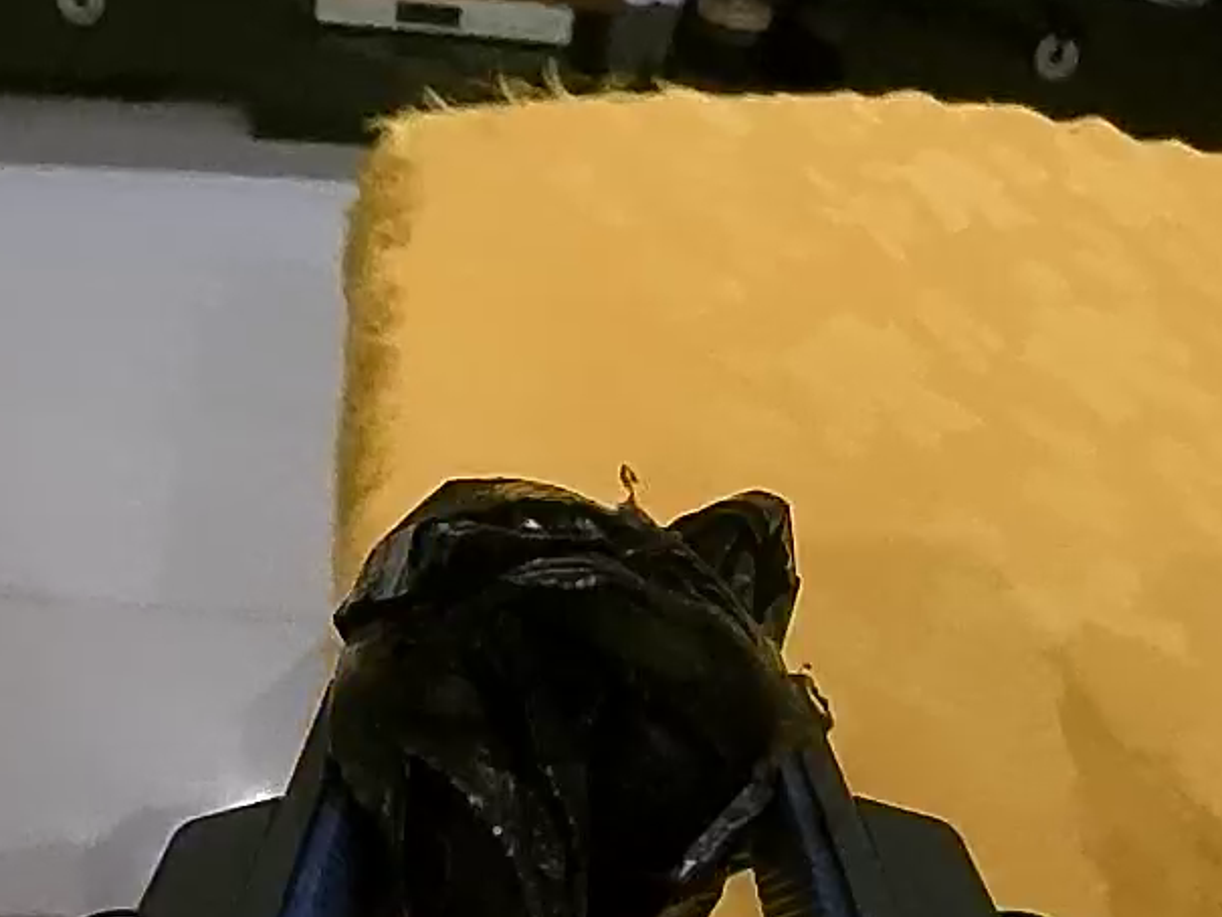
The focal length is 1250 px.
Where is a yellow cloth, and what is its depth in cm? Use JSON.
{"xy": [1097, 415], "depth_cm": 43.4}
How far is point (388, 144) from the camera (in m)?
0.540
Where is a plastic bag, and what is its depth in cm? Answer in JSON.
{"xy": [570, 707], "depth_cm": 10.0}
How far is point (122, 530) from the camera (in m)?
0.878
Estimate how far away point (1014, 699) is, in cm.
31.5
